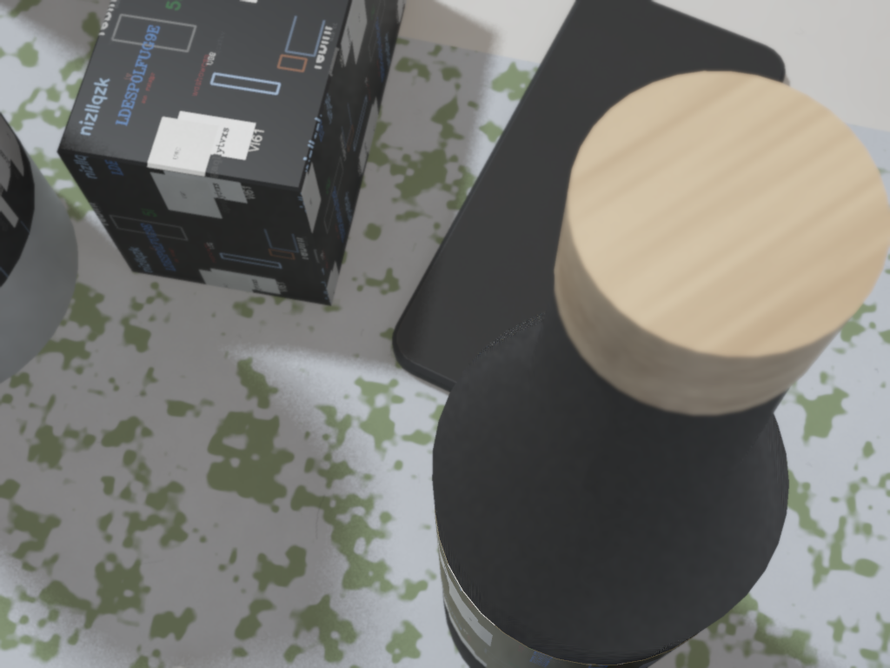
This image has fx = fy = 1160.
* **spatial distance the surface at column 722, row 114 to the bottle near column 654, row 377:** 2.6 cm.
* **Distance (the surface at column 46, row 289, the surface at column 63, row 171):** 5.3 cm.
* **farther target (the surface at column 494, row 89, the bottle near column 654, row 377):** The surface at column 494, row 89.
